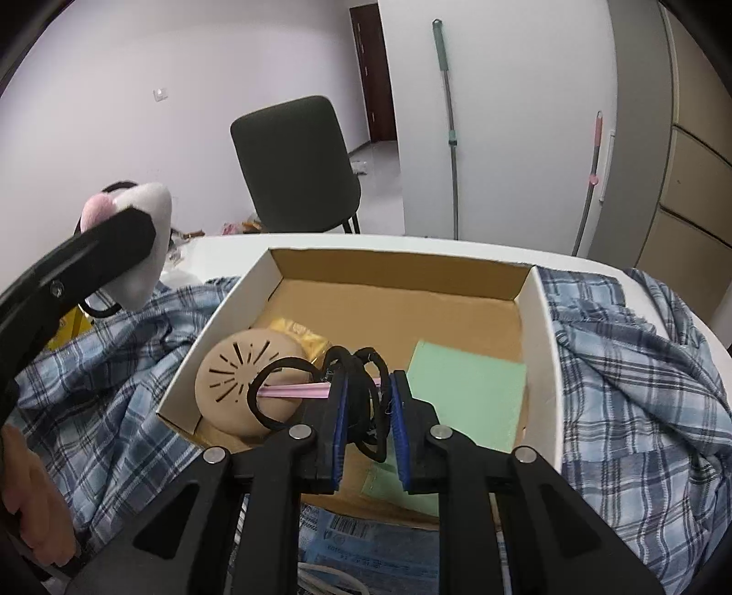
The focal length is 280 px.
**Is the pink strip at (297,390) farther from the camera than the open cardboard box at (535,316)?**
no

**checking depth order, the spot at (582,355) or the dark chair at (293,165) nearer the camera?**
The spot at (582,355) is in front.

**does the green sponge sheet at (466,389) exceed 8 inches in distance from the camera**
no

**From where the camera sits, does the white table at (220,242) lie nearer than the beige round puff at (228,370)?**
no

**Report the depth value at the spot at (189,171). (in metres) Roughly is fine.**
Roughly 1.40 metres.

